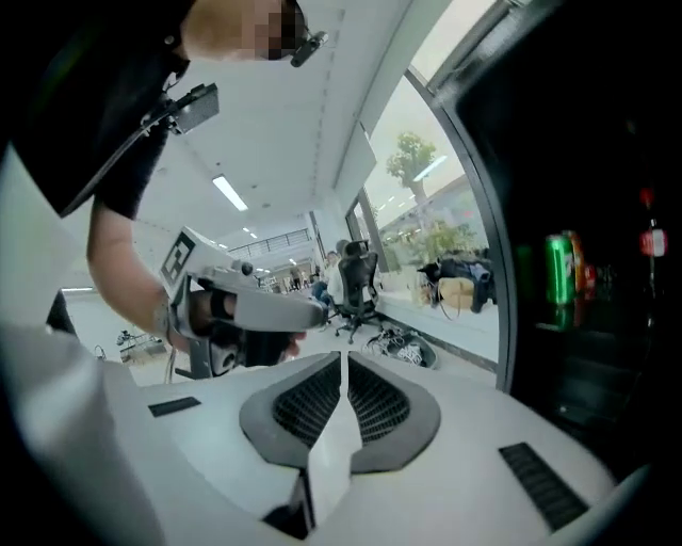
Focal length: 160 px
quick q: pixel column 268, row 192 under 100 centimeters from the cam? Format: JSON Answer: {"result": false}
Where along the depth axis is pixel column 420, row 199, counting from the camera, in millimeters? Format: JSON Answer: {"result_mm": 1297}
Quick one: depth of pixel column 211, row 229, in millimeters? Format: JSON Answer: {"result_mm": 3286}
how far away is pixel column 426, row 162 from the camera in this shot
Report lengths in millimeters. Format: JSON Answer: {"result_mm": 1058}
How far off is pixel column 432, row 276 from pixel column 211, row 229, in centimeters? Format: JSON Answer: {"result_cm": 463.6}
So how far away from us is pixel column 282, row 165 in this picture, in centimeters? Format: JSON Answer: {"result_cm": 235.4}
